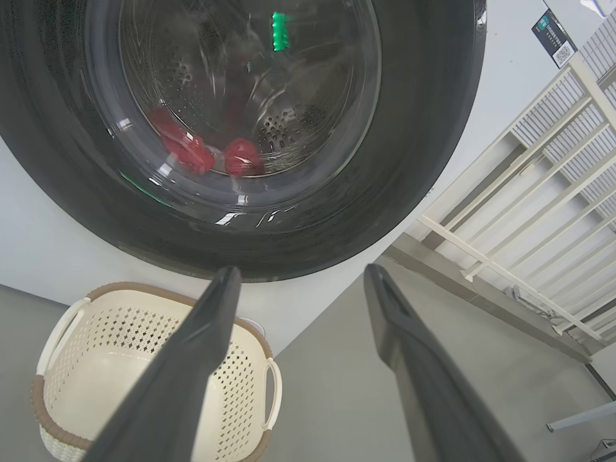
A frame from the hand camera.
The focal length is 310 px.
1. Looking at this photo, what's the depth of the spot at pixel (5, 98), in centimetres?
The camera is 29.2 centimetres from the spot at pixel (5, 98).
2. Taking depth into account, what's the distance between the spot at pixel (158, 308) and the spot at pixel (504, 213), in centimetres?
It's about 170.2 centimetres.
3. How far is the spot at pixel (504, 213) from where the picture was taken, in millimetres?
Roughly 1615 millimetres.
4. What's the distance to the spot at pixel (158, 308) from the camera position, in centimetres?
The spot at pixel (158, 308) sits about 49.8 centimetres away.
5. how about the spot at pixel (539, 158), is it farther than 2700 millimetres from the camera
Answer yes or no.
no
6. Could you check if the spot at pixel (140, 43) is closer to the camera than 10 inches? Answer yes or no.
no
